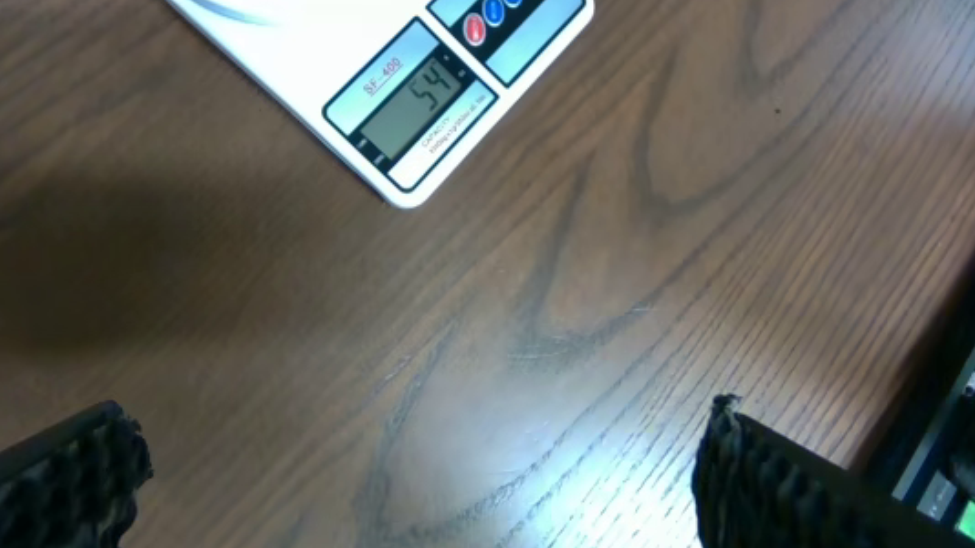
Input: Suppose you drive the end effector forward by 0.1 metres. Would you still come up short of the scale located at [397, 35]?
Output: Yes
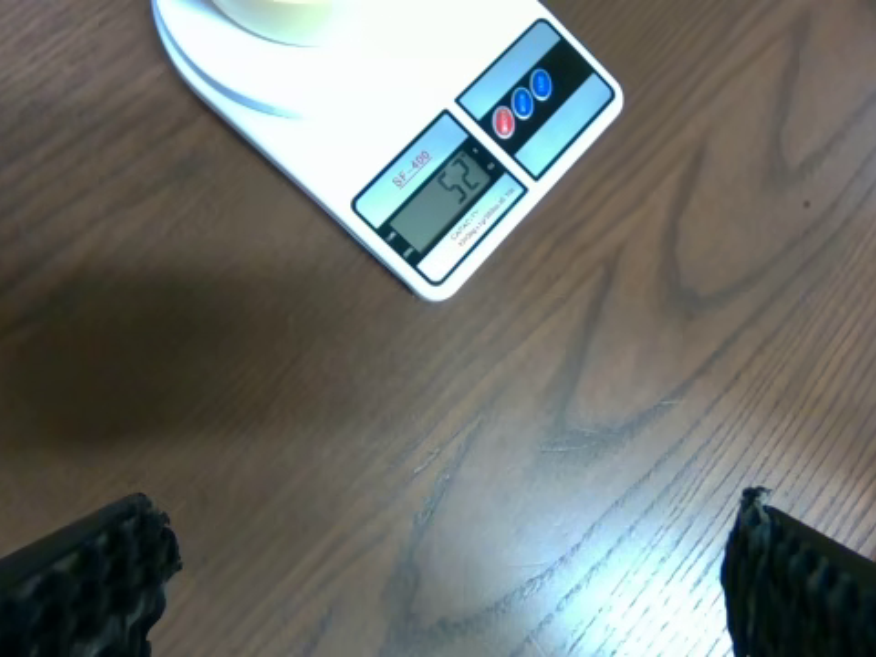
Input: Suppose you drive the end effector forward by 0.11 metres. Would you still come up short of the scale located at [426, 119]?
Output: Yes
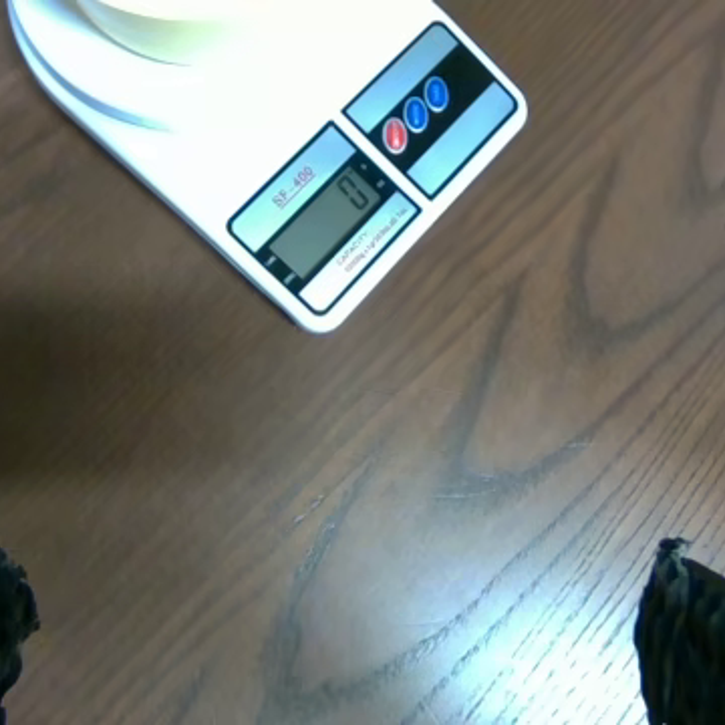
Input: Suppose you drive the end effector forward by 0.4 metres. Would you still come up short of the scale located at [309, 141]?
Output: No
